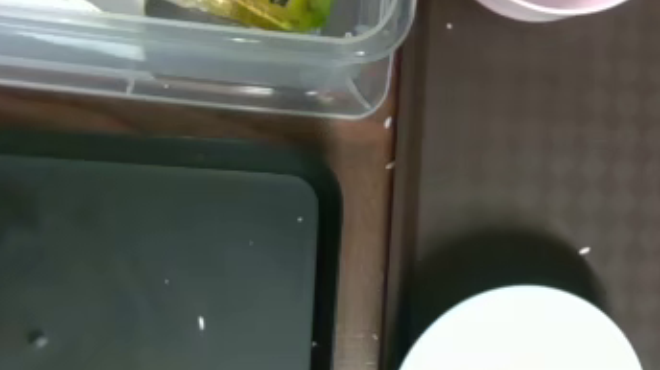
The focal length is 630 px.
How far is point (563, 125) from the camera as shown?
31.6cm

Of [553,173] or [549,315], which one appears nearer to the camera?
[549,315]

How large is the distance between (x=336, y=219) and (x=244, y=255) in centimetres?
4.7

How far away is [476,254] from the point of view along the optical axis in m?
0.309

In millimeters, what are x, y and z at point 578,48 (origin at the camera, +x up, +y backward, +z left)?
(72, -320, -131)

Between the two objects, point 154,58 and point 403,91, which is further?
point 403,91

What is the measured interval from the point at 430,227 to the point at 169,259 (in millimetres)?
126

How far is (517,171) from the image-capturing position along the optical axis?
0.313 metres

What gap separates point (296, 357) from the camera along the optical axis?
303 millimetres

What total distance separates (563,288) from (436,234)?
0.073 m

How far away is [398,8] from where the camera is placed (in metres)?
0.212

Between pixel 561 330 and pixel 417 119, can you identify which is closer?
pixel 561 330

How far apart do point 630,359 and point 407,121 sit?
15.5 centimetres

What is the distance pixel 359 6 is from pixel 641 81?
15.4 cm

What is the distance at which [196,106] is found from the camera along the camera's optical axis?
1.023 ft

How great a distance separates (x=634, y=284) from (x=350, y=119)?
172 millimetres

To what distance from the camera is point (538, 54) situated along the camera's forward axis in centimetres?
31.9

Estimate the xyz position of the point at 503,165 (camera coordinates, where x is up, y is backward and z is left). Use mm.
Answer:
(10, -313, -90)

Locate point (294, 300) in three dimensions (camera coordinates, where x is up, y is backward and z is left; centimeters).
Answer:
(-5.6, -30.6, 1.6)

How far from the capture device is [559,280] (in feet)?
1.013

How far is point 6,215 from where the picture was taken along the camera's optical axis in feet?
1.012
